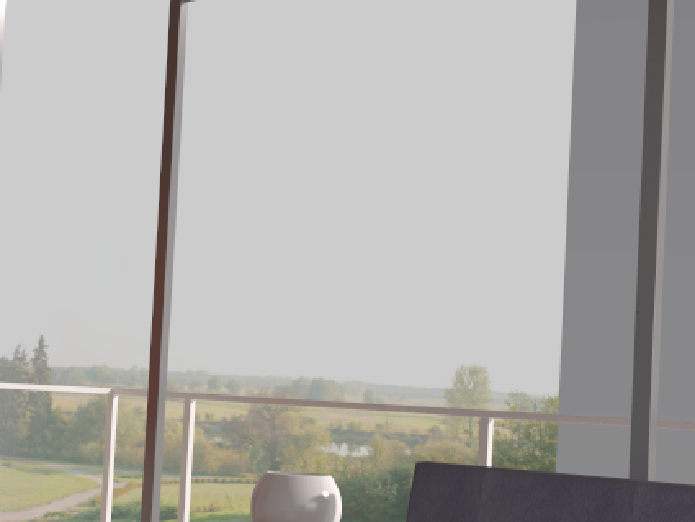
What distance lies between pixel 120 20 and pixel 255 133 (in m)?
2.74

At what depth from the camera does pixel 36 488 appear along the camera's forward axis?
2160 centimetres

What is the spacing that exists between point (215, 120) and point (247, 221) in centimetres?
166

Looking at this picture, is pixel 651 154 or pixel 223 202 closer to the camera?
pixel 651 154

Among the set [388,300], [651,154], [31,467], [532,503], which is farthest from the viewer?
[388,300]

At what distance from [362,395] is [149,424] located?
18.3m

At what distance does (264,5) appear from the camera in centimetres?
2299

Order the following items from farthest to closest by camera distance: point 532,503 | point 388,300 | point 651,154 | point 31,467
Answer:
1. point 388,300
2. point 31,467
3. point 651,154
4. point 532,503

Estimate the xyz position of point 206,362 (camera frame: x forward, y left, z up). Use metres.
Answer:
(22.32, 2.17, -1.57)

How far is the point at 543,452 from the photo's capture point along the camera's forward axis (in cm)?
2340

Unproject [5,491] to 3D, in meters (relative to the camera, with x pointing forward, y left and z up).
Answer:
(21.49, 5.17, -3.50)

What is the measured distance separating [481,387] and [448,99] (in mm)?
4600

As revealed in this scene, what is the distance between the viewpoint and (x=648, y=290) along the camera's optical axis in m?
3.61

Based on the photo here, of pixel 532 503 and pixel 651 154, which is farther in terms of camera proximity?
pixel 651 154

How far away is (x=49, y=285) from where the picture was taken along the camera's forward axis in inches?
862

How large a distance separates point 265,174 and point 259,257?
1.32m

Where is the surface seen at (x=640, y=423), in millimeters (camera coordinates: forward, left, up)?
(3589, -701, -392)

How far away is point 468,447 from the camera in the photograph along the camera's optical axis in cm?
2314

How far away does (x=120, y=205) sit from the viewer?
2222cm

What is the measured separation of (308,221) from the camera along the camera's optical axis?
22.9m

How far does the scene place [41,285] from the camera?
21863 mm

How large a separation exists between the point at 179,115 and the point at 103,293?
17.6 m

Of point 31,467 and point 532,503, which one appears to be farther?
point 31,467
